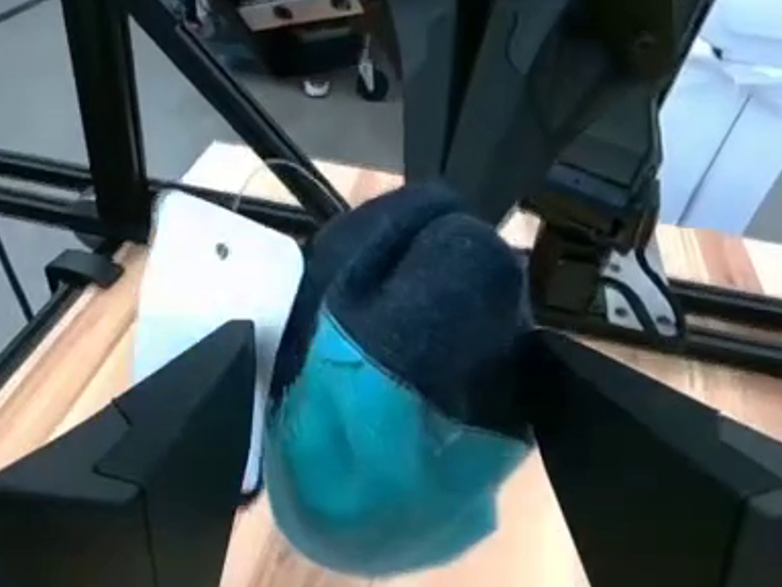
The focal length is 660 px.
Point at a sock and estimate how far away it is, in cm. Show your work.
Pixel: (396, 427)
Edge pixels: (275, 378), (513, 382)
Span in pixels = √((513 - 275)² + (382 - 378)²) = 238 px
Physical span ≈ 3.6 cm
Depth = focal length × physical span / span in pixels = 660 × 3.6 / 238 = 10.0 cm
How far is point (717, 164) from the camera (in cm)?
160.0
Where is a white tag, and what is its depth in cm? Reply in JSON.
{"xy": [222, 268], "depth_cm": 11.9}
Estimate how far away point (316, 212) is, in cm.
50.7
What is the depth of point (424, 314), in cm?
9.3
